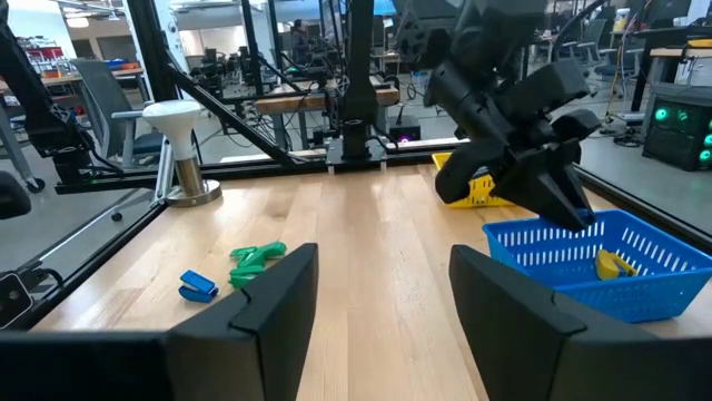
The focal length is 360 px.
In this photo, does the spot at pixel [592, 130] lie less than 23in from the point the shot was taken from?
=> Yes
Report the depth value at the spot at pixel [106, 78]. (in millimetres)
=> Approx. 1972mm
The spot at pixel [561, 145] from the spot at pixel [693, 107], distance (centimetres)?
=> Approx. 307.0cm
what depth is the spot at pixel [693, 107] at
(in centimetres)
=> Approx. 245.6cm
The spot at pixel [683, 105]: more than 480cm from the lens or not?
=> No
